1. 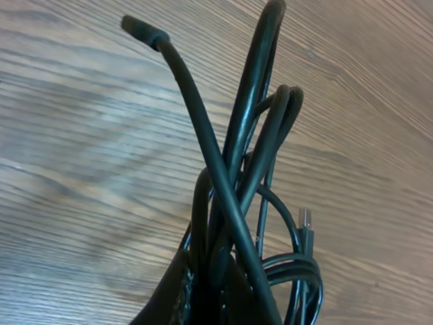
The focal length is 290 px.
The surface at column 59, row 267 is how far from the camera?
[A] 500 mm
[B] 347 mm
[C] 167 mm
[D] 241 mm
D
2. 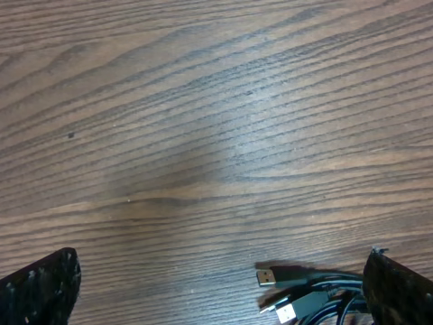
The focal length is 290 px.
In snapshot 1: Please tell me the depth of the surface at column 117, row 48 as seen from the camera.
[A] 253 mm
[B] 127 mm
A
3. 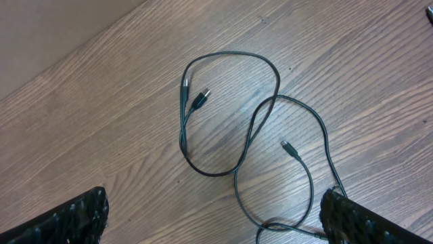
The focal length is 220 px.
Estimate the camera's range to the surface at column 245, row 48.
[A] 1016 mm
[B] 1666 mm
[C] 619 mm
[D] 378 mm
D
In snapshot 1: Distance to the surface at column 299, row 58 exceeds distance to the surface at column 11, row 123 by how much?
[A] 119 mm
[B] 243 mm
A
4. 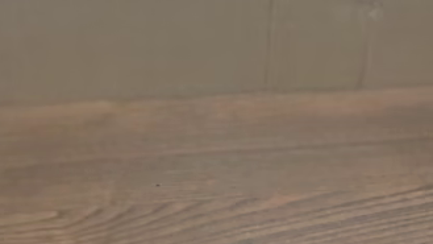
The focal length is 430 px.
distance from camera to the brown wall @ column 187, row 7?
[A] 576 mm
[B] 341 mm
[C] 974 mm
A
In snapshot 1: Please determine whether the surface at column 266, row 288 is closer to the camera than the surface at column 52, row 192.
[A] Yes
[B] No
A
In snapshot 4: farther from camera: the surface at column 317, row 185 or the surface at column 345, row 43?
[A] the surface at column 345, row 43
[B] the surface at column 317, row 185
A
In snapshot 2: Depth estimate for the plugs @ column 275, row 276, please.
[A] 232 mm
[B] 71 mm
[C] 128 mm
A
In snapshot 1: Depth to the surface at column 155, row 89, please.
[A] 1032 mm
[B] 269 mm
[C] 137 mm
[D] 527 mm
B
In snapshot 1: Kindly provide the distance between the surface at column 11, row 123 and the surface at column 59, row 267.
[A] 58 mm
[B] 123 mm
B
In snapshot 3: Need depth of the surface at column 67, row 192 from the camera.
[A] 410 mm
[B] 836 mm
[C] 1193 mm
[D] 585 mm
A
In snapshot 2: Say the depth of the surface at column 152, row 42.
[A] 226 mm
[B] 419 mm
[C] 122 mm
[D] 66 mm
A
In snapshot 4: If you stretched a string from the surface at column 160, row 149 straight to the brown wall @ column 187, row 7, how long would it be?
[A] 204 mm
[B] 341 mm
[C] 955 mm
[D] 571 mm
A
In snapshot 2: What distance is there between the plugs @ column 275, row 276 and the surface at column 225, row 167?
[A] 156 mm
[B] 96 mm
B
